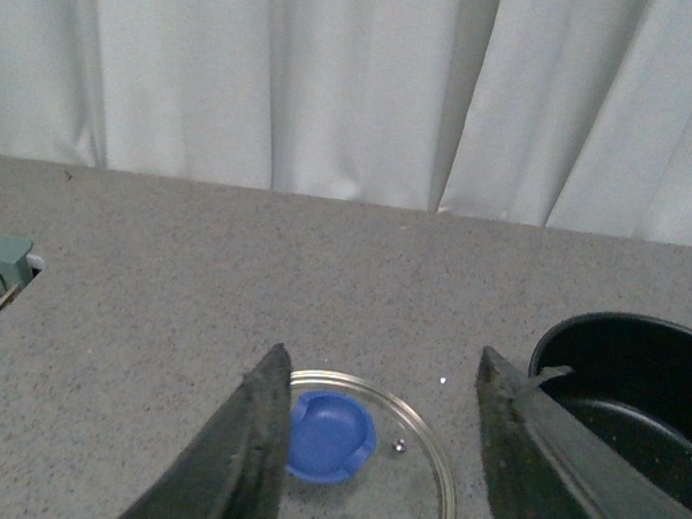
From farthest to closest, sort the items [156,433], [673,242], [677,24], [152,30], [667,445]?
[673,242]
[152,30]
[677,24]
[667,445]
[156,433]

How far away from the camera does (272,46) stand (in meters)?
0.541

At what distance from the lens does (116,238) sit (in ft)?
1.720

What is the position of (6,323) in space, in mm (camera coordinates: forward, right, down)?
(421, -275, 52)

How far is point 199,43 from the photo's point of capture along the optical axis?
0.533 meters

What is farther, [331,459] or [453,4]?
[453,4]

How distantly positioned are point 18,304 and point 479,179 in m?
0.466

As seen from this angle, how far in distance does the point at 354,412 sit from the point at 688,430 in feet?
0.810

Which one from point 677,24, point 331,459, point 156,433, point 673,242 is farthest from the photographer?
point 673,242

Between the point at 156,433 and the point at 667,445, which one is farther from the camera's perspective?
the point at 667,445

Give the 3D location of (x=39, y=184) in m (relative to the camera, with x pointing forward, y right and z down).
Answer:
(0.592, -0.347, -0.084)

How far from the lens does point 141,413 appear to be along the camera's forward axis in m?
0.362

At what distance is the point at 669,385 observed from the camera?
14.92 inches

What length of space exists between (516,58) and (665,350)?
0.289m

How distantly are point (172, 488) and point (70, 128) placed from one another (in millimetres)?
651

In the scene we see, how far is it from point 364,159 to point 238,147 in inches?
5.56

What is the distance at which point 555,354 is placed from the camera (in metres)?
0.357

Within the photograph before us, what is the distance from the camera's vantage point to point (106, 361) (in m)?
0.398

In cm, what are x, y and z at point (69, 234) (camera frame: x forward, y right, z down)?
(52.2, -27.5, -2.5)

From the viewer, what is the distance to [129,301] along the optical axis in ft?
1.486

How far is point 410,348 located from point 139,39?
1.341 ft

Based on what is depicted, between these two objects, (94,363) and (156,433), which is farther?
(94,363)

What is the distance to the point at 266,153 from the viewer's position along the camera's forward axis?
0.599 metres
